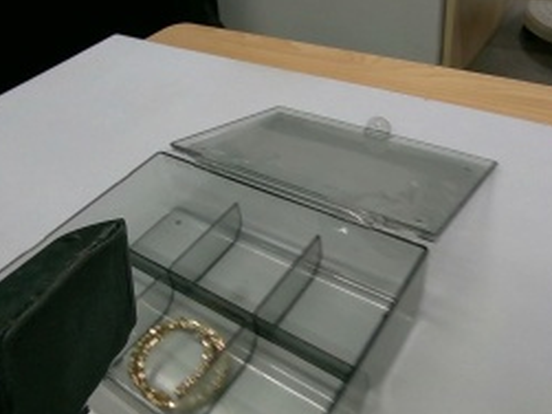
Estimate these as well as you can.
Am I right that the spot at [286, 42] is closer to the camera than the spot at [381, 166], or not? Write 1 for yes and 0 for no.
0
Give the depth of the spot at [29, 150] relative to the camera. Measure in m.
The spot at [29, 150] sits 0.425 m from the camera.
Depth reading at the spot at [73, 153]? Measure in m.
Along the camera's viewing axis, the spot at [73, 153] is 0.410 m out.
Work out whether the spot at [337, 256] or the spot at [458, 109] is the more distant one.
In terms of distance to the camera, between the spot at [337, 256] and the spot at [458, 109] the larger belongs to the spot at [458, 109].
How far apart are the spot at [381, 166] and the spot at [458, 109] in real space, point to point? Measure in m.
Between the spot at [381, 166] and the spot at [458, 109], the distance is 0.099 m.
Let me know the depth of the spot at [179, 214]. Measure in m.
Along the camera's viewing axis, the spot at [179, 214] is 0.329 m out.
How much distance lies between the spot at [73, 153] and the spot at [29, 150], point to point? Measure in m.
The distance from the spot at [73, 153] to the spot at [29, 150] is 0.046 m.
